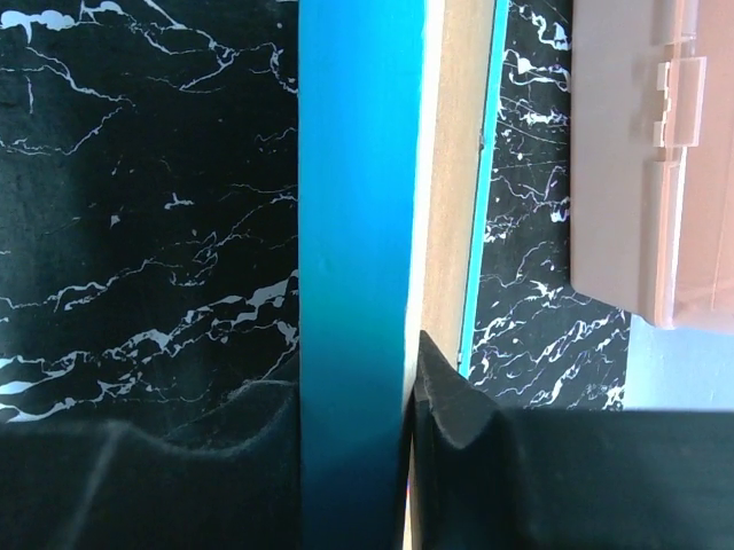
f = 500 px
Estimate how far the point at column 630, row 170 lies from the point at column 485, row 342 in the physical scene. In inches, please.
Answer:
About 8.2 in apart.
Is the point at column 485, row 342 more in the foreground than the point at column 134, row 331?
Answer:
No
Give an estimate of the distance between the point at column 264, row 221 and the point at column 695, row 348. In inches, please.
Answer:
Estimated: 23.7 in.
